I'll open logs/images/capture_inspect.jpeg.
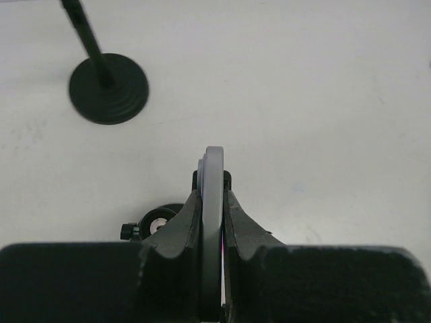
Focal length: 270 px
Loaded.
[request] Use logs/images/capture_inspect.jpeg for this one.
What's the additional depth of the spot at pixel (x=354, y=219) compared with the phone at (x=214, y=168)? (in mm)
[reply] 259
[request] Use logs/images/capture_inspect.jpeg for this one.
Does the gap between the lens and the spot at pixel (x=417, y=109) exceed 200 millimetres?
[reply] yes
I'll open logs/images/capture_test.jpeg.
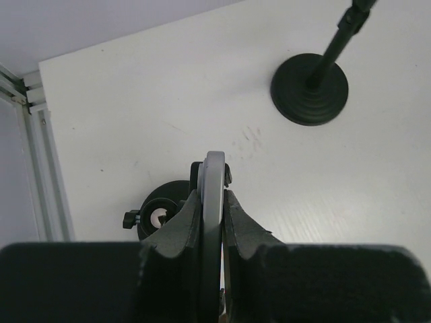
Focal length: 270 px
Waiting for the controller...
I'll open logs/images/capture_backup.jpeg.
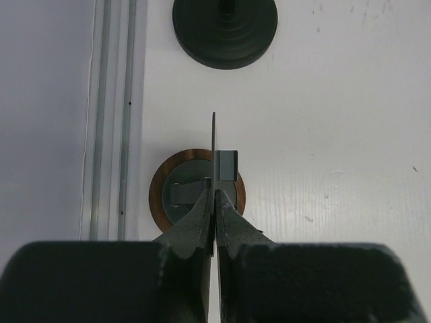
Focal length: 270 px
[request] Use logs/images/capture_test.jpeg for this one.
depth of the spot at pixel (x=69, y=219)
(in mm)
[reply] 359
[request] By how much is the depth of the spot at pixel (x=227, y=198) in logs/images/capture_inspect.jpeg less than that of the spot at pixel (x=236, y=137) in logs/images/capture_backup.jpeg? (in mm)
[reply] 150
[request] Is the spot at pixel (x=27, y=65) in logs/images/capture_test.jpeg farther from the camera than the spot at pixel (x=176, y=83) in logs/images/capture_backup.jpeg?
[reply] yes
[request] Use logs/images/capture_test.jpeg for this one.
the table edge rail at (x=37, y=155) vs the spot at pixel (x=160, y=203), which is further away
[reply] table edge rail at (x=37, y=155)
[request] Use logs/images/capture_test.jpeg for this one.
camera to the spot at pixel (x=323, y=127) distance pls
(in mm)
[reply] 380
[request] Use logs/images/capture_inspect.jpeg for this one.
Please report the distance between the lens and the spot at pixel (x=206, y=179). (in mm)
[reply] 108
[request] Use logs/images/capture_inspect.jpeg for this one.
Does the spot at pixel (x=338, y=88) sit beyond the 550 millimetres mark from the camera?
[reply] no
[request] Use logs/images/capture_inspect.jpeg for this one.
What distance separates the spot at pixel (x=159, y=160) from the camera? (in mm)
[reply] 364
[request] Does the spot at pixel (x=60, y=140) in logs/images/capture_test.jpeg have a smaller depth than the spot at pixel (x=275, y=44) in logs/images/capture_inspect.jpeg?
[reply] yes
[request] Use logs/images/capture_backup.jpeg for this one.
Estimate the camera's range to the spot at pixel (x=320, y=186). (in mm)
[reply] 274
